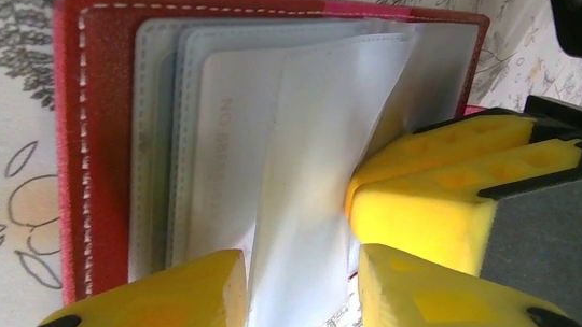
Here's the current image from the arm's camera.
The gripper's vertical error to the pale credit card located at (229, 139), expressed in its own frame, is 27 millimetres up.
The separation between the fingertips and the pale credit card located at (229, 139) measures 33 millimetres.
